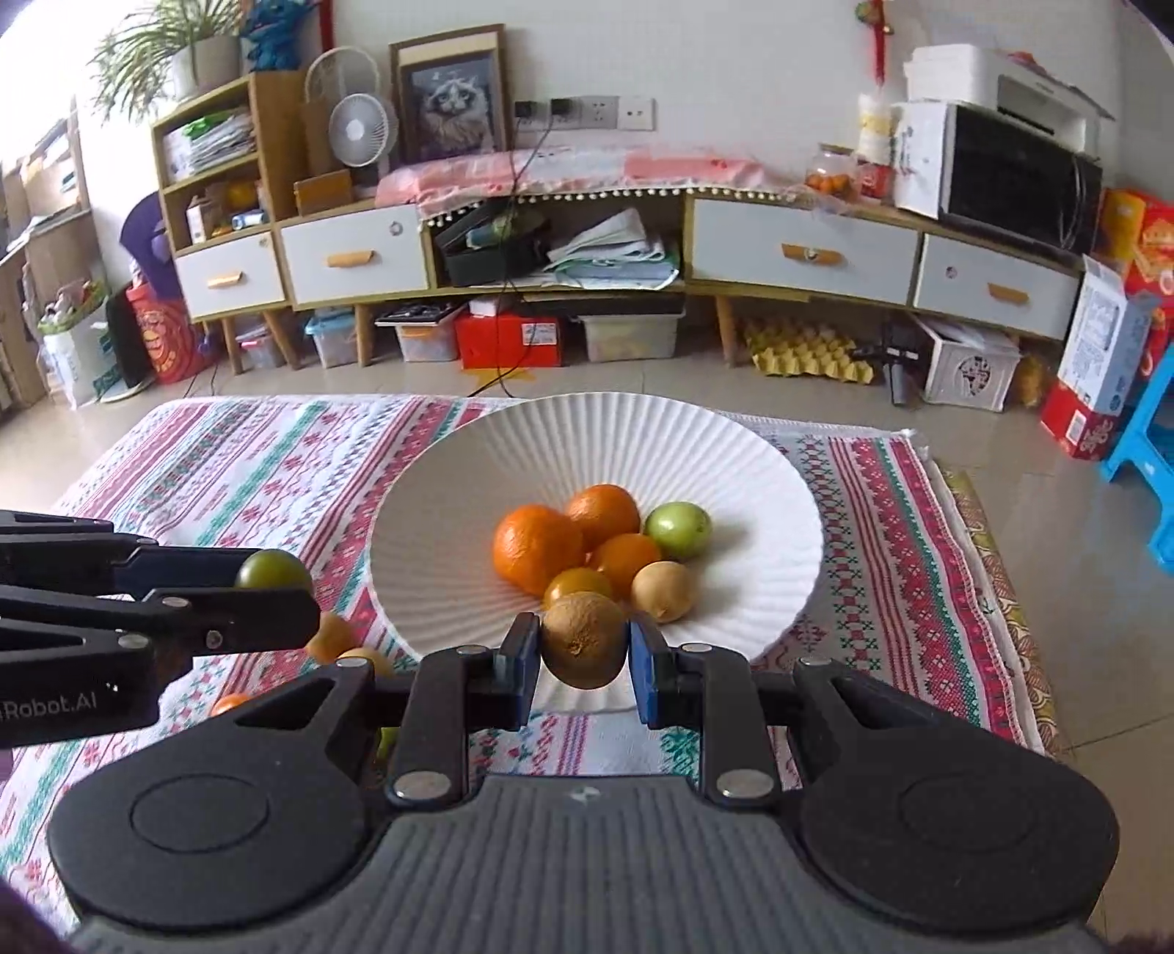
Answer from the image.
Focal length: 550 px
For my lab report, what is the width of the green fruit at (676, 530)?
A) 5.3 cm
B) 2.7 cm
B)

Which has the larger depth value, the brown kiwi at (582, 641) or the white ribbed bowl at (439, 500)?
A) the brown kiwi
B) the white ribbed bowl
B)

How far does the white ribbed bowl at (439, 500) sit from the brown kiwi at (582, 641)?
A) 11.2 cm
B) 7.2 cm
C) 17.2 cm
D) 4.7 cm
C)

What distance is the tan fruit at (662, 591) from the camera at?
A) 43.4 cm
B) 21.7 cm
B)

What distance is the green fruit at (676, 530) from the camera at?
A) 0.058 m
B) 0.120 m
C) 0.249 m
C)

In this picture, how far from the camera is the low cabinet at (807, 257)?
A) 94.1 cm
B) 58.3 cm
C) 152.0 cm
A)

